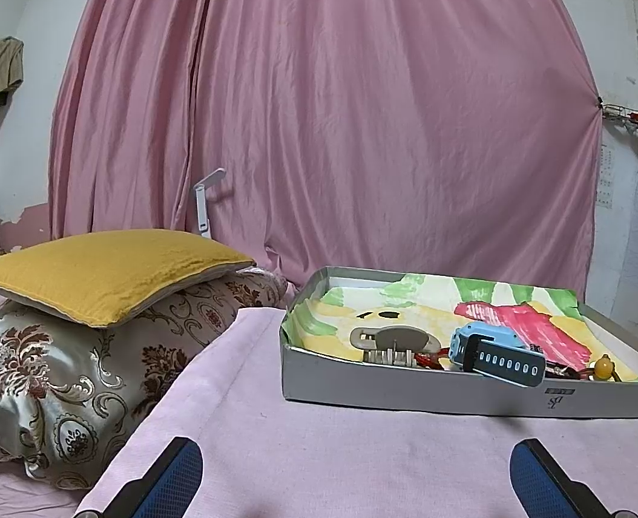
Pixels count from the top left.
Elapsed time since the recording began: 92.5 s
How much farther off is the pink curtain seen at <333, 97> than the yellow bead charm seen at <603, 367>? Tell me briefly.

Close to 1.048 meters.

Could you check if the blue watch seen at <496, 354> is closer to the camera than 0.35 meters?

yes

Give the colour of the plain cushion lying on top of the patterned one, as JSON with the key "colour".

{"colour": "yellow"}

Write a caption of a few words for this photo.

Box of small items on a bed

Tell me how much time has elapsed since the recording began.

92.5 s

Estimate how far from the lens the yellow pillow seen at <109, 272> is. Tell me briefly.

Around 0.485 meters.

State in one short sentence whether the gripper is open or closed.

The gripper is open.

